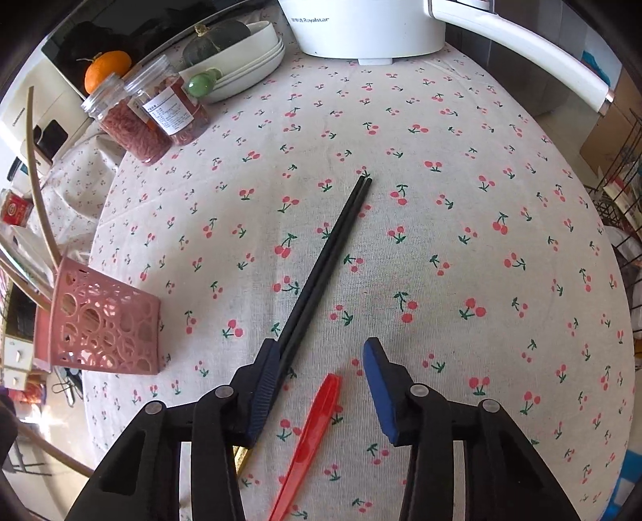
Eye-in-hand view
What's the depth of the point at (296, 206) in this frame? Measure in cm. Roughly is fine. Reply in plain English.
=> From where the picture was taken, the point at (296, 206) is about 17 cm away.
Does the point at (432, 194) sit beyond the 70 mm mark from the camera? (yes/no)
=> yes
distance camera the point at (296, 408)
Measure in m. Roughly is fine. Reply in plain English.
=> The estimated depth of the point at (296, 408) from the camera is 0.13 m.
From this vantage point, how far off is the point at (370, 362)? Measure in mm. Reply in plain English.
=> The distance between the lens and the point at (370, 362) is 104 mm.
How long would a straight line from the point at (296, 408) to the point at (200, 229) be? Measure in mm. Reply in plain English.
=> The straight-line distance between the point at (296, 408) and the point at (200, 229) is 159 mm.
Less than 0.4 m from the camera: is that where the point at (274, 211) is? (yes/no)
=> yes
